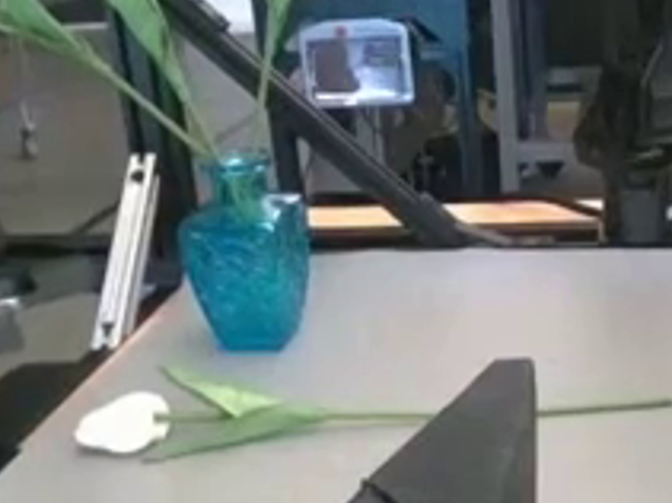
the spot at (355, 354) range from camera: 0.670 m.
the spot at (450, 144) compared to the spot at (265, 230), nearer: The spot at (265, 230).
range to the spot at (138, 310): 0.782 m.
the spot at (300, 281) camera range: 0.707 m.
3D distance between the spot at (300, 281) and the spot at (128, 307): 0.138 m.
